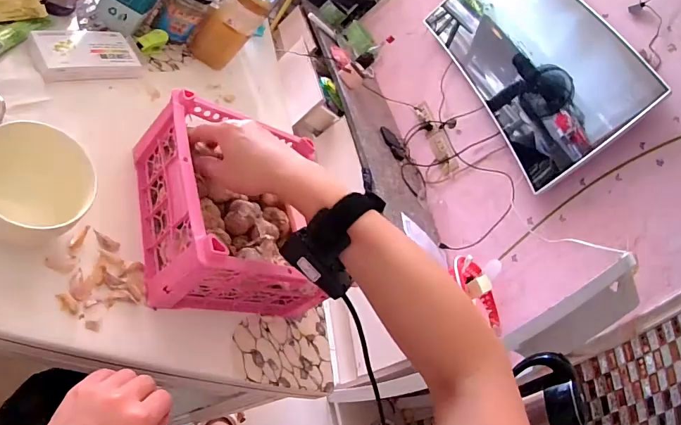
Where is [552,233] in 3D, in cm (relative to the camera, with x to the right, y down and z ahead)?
(78.5, 4.7, 144.5)

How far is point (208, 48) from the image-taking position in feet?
2.364

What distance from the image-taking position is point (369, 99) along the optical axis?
202.0cm

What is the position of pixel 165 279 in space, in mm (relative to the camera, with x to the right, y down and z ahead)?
(-165, 63, 383)

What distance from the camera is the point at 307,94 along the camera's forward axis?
1773 millimetres

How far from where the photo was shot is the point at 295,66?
189.5 centimetres

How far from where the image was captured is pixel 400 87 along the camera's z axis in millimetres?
2236

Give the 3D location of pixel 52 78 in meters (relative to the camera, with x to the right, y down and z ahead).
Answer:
(-0.341, -0.183, 0.434)

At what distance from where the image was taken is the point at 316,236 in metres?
0.341

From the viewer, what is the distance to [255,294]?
0.472 meters

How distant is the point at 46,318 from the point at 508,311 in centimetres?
153.4

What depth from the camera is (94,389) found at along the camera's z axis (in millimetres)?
253

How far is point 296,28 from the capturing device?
2224mm
